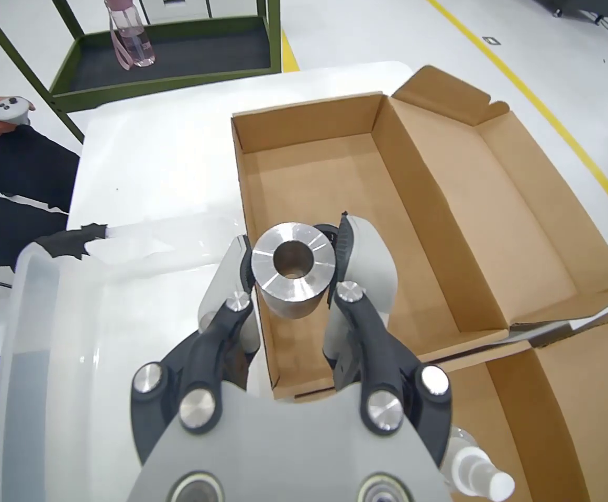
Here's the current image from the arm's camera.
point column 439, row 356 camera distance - 205 mm.
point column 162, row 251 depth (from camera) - 260 mm.
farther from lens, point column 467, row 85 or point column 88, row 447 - Point column 467, row 85.
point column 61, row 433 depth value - 232 mm.
